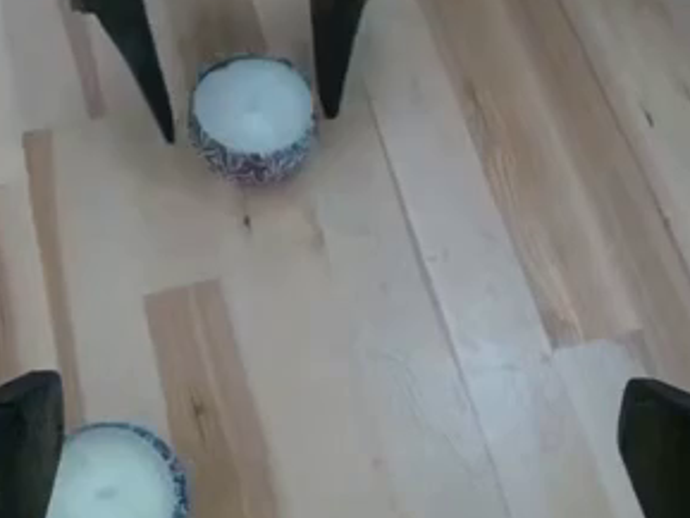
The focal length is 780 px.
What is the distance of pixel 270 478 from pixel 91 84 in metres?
0.22

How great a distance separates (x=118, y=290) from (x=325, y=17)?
0.16m

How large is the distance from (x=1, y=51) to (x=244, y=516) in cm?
26.9

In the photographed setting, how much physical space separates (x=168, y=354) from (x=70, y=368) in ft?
0.15

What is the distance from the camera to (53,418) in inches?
3.94

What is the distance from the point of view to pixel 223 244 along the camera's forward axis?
36.9 centimetres

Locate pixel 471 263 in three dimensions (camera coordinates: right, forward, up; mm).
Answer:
(59, 378, -2)

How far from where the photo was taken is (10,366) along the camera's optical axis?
13.26 inches

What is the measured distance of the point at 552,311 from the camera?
1.222 feet

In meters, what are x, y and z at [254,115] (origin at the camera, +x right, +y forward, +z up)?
(-0.042, 0.355, 0.066)

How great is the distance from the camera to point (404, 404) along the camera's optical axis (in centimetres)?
35.0

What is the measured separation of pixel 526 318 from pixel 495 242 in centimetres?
4.0

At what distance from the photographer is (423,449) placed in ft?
1.12

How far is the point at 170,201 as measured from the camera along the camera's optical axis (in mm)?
374

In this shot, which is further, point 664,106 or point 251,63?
point 664,106

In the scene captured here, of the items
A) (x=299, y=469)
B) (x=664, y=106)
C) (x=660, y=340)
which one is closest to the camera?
(x=299, y=469)

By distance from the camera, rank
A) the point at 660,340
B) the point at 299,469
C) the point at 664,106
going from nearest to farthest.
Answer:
the point at 299,469 → the point at 660,340 → the point at 664,106

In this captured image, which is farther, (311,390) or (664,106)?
(664,106)

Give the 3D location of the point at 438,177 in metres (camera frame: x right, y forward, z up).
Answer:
(0.045, 0.393, 0.040)

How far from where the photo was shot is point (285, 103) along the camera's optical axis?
0.36 meters

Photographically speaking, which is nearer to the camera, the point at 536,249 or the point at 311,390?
the point at 311,390

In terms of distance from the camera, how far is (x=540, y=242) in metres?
0.39

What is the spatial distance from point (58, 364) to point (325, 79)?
18.3 cm
